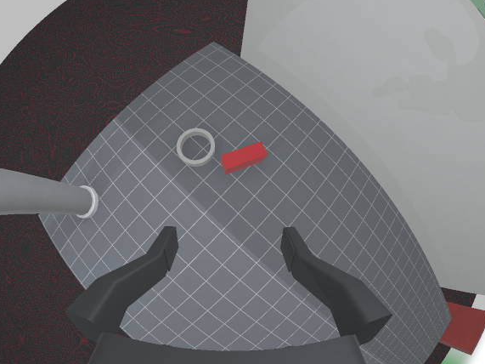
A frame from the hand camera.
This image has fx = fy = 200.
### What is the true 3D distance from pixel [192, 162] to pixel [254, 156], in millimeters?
147

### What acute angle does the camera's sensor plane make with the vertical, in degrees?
77

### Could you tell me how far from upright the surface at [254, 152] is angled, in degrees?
89

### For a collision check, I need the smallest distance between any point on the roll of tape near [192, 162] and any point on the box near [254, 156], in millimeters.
24

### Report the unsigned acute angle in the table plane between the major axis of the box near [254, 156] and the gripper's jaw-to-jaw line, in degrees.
22

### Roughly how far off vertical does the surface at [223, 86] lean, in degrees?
90

